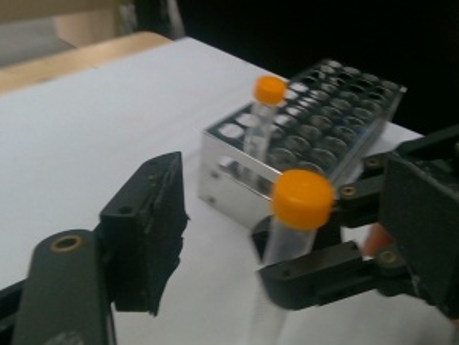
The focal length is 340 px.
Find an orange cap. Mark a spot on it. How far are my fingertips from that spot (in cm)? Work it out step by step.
Where the fingertips would meet: at (278, 178), depth ≈ 11.2 cm
Orange cap: at (302, 191), depth ≈ 12.0 cm
Forward = object depth - fingertip depth = 12.0 - 11.2 = 0.8 cm
Right of the fingertips ≈ 0.9 cm
Down from the fingertips ≈ 0.5 cm
Straight-line distance = √(forward² + right² + down²) = √(0.8² + 0.9² + 0.5²) = 1.3 cm
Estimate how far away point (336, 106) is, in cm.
32.7
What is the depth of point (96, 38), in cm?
184.2
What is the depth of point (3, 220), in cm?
26.2
